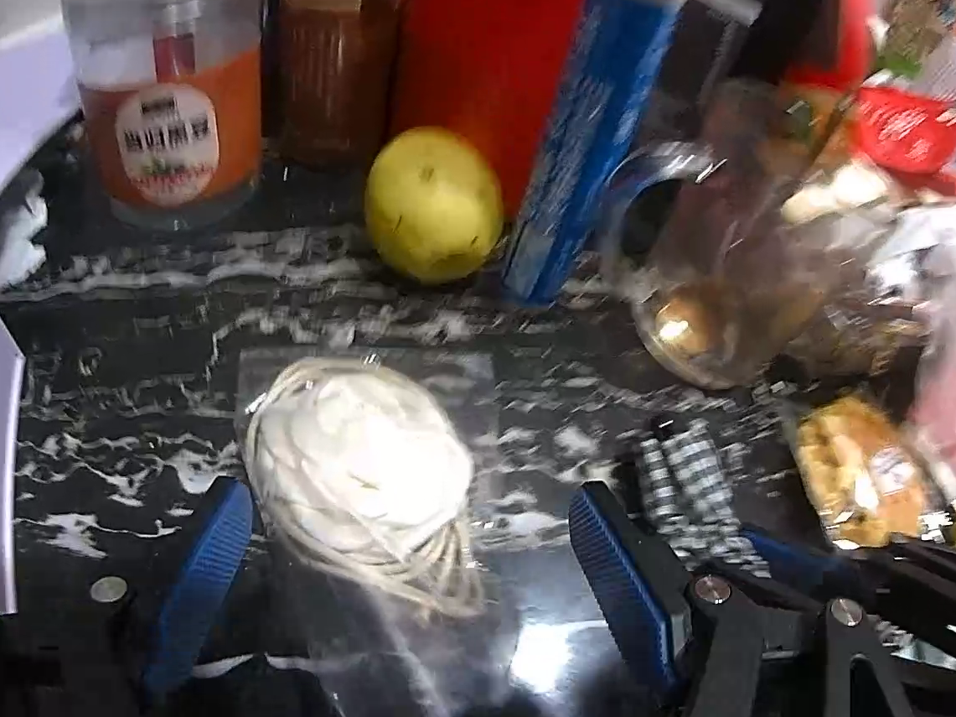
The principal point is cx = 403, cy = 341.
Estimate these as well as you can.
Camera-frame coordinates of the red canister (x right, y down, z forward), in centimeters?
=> [3.2, -11.7, 16.4]
